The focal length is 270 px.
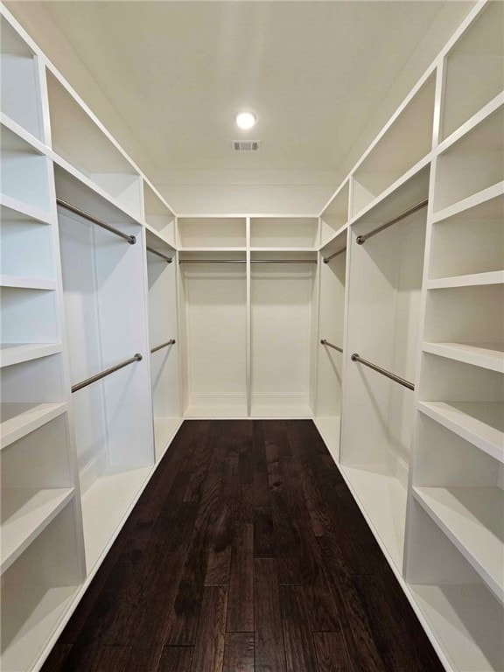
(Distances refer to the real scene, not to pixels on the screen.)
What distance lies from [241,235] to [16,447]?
2.70m

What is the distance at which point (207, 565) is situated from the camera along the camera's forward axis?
1.35 metres

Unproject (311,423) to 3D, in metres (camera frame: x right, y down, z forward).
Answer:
(0.64, 0.95, 2.88)

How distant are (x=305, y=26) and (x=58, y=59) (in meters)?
1.39

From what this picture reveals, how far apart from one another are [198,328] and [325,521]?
91.6 inches

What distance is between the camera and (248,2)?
1.32m

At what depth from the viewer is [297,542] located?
4.83ft

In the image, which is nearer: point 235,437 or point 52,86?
point 52,86

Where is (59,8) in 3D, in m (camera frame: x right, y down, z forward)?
(-0.97, -1.66, 1.34)

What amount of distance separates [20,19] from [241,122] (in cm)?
135

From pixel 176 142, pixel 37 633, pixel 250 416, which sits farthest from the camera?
pixel 250 416

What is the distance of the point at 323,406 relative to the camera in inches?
116

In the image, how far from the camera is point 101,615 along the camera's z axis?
3.73ft

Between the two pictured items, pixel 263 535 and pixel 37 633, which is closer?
pixel 37 633

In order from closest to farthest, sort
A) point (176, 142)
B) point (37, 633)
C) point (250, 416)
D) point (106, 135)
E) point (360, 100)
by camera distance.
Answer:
point (37, 633) < point (106, 135) < point (360, 100) < point (176, 142) < point (250, 416)

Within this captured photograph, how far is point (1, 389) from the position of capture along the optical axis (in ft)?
3.53

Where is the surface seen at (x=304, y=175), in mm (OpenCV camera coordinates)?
(580, -1759, 2910)

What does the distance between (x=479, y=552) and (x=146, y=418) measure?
2.03m

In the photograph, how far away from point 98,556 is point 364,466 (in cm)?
186

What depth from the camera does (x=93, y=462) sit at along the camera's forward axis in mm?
1979

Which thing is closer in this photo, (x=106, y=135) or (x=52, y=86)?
(x=52, y=86)

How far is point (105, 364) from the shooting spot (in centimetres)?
205

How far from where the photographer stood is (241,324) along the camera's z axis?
3.25 metres
